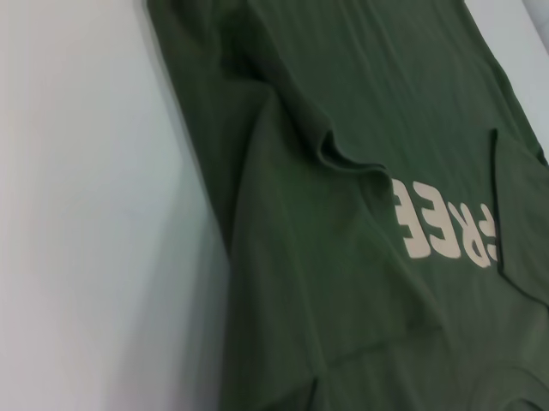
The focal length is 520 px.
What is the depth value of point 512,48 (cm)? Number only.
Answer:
71.0
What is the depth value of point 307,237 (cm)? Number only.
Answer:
24.4
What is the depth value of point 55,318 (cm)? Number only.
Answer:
16.1
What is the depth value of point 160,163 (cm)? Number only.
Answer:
21.4
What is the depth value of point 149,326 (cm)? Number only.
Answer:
18.1
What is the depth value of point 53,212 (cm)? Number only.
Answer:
17.5
